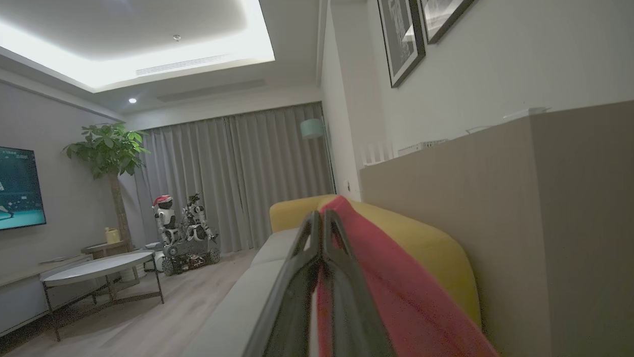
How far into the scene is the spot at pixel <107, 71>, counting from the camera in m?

3.1

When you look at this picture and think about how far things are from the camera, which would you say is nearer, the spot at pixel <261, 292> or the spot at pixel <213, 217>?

spot at pixel <261, 292>

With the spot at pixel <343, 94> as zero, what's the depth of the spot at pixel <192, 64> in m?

1.1

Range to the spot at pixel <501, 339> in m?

0.5

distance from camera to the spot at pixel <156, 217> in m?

3.5

